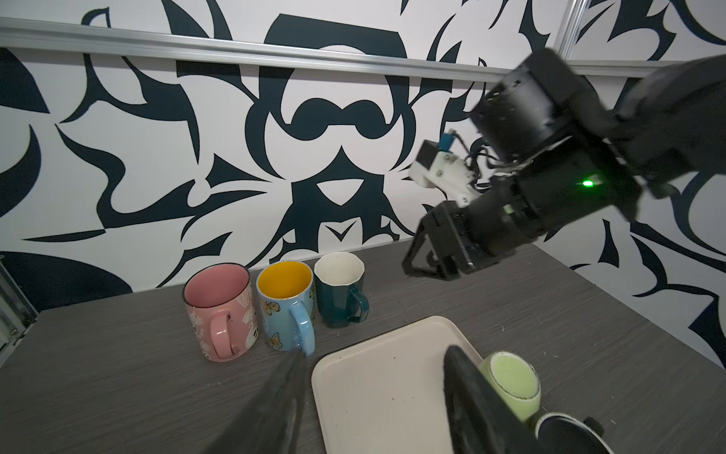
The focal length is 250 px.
[request] Which direction, right or left, in the camera's frame, would you tell someone to slide the pink mug at (217, 294) so it sits level with the gripper side to side?
[reply] Right
[request] Supposing the image were spun a quarter turn twice, would the light green mug at (510, 374) lie to the right or left of the pink mug at (217, 294)?
[reply] Left
[request] From the camera's view, which way would the light green mug at (510, 374) have to be slid to move it away from the gripper, right or left?
[reply] Right
